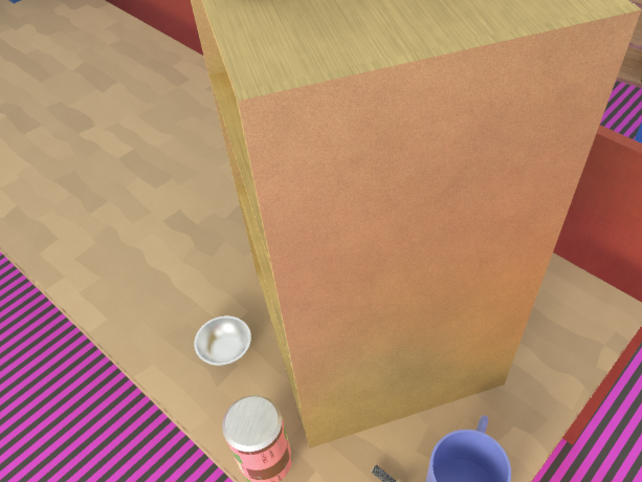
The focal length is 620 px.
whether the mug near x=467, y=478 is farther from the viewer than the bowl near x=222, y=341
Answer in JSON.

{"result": false}

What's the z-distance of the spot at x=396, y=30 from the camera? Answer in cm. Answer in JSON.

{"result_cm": 41.0}

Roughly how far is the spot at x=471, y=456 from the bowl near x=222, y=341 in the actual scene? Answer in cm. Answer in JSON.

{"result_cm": 37.5}

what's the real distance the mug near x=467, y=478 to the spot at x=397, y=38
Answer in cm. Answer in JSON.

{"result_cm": 54.8}

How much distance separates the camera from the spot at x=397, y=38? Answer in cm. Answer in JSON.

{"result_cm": 40.4}

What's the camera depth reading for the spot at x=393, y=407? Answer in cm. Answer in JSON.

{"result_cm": 76.0}

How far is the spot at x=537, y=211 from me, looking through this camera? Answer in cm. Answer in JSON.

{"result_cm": 54.3}

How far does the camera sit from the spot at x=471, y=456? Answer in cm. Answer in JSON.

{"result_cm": 73.6}

